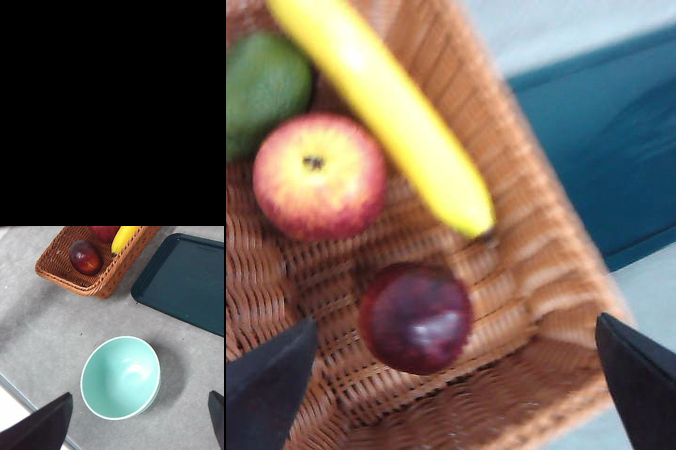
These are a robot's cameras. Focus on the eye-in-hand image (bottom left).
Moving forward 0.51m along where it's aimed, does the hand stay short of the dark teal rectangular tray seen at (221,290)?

No.

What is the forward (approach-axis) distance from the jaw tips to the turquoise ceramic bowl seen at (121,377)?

Approximately 9.4in.

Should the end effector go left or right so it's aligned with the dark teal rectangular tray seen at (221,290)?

The dark teal rectangular tray seen at (221,290)? right.

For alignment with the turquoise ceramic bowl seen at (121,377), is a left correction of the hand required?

Yes.

